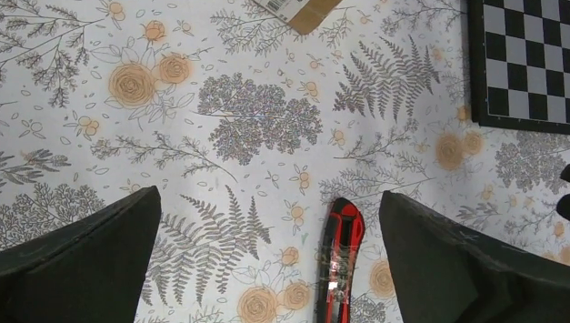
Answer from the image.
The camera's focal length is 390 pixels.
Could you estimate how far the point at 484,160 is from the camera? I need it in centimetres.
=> 49.9 centimetres.
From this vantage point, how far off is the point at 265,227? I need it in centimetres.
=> 38.4 centimetres.
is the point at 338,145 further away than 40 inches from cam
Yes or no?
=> No.
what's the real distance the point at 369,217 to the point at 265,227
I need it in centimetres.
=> 11.9 centimetres.
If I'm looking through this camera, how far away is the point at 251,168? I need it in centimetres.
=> 38.2 centimetres.
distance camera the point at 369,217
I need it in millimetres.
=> 429 millimetres.
